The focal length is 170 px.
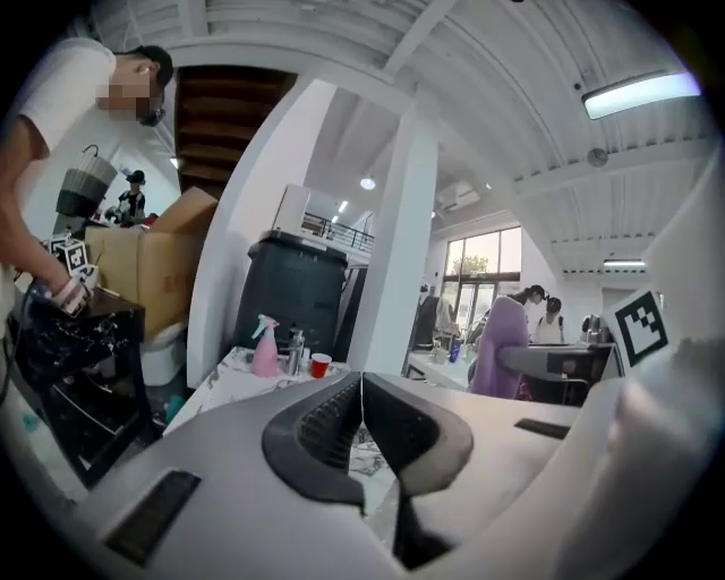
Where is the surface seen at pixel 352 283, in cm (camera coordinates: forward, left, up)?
(129.7, 5.3, 4.8)

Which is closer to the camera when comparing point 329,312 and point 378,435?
point 378,435

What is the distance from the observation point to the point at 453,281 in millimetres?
5946

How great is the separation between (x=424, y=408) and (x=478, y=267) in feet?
21.644

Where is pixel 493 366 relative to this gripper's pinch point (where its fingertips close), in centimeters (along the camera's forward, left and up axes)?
(4.1, -13.8, -3.0)

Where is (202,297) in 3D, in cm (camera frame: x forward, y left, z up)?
(63.8, 73.8, -3.4)

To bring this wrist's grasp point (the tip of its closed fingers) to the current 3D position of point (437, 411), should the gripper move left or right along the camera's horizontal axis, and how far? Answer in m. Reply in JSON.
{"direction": "right", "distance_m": 0.025}

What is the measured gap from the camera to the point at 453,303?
5.871m

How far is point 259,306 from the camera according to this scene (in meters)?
0.764

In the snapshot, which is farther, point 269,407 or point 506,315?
point 506,315

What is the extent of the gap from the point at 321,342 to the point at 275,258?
51.3 centimetres

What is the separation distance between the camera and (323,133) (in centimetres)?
268.2

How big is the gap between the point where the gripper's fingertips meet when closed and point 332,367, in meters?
0.598

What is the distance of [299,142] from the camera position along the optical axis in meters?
1.357

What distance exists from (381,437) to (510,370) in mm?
157

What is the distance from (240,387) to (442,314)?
5.538ft

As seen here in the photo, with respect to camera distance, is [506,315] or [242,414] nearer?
[242,414]

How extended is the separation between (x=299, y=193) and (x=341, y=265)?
131.0cm

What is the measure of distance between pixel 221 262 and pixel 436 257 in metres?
6.707

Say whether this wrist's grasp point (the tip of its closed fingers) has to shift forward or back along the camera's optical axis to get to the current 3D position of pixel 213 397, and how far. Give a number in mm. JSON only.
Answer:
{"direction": "forward", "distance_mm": 174}

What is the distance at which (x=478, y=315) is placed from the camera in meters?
5.043

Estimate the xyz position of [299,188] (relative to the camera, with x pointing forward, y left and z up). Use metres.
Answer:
(1.710, 0.676, 1.144)

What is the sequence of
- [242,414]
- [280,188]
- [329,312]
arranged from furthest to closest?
1. [280,188]
2. [329,312]
3. [242,414]

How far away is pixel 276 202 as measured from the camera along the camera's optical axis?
58.37 inches

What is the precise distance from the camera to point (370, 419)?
0.095 m

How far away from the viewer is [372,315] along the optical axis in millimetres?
784

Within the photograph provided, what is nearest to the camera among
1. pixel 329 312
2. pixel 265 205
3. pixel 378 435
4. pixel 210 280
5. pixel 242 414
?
pixel 242 414
